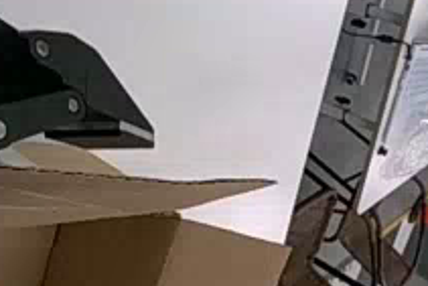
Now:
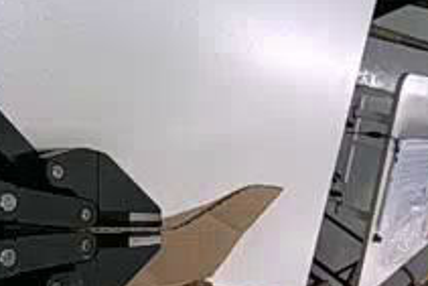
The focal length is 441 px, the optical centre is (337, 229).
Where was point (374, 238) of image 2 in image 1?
[379, 150]
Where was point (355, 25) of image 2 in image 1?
out of view
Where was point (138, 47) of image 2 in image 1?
out of view
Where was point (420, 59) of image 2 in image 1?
out of view
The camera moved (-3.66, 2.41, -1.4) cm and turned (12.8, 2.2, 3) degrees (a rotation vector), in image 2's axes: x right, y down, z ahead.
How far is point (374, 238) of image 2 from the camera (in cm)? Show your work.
Same point in image 1: (379, 150)
Lens distortion: small
Corrected for the turn = (379, 150) rotated by (-12.8, -2.2, -3) degrees = (360, 248)
Disparity in x = 360 - 374 = -14 px
Pixels from centre = 360 - 337 = 23 px
Depth = (focal length * move right - pixels from centre * move ahead) / disparity = (441 * (-3.66) - 23 * (-1.4)) / (-14) = (-1614.06 - (-32.2)) / (-14) = -1581.86 / (-14) = 113.0 cm
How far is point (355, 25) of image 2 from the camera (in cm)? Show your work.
Same point in image 1: out of view, so can't triangulate
Estimated depth: about 48.5 cm
